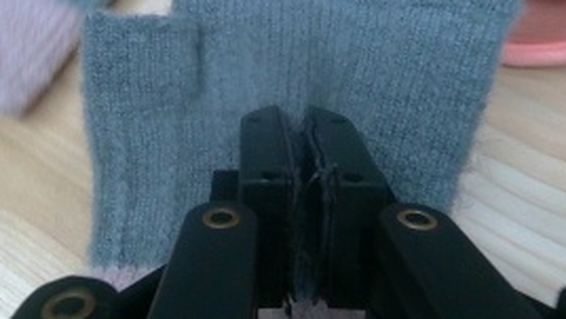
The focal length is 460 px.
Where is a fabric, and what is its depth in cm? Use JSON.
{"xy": [351, 26], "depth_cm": 10.7}
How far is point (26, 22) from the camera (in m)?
0.183
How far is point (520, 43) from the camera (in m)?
0.174
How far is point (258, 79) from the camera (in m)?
0.105
